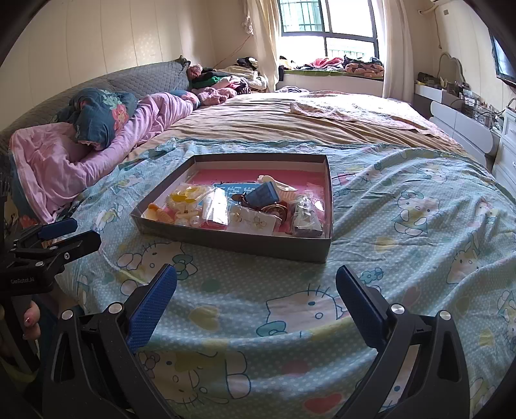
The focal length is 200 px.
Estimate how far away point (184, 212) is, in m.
0.282
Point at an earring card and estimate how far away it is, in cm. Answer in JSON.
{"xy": [255, 221], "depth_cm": 25.2}
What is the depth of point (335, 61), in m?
2.150
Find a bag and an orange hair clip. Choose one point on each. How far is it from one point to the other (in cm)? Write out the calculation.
Bag: pixel (306, 216), depth ≈ 24.1 cm
Orange hair clip: pixel (160, 213), depth ≈ 30.6 cm
Difference across the image ≈ 22.4 cm
Depth difference = 30.6 − 24.1 = 6.5 cm
Distance = √(difference across the image² + depth difference²) = √(22.4² + 6.5²) = 23.3 cm
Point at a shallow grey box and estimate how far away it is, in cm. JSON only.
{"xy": [232, 240], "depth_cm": 23.1}
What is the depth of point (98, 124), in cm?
46.3
